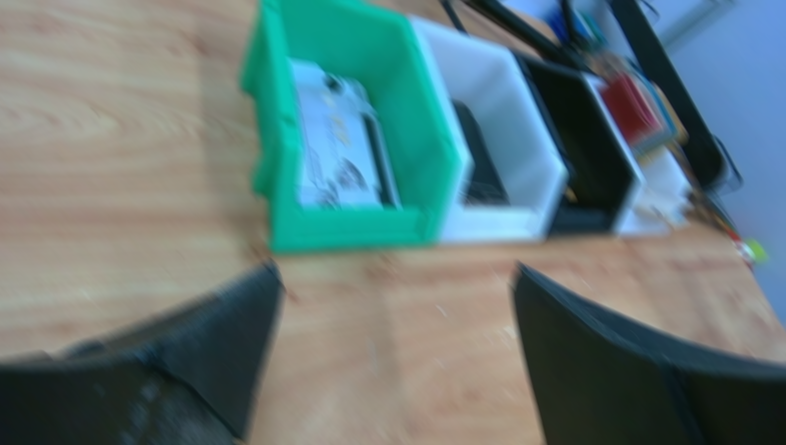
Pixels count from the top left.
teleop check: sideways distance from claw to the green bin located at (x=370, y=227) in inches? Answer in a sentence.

I need to move sideways to line up with the green bin located at (x=370, y=227), and the move is 0.7 inches to the left.

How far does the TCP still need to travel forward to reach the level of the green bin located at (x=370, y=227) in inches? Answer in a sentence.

Along the tool axis, the green bin located at (x=370, y=227) sits beyond the tool tip by 3.3 inches.

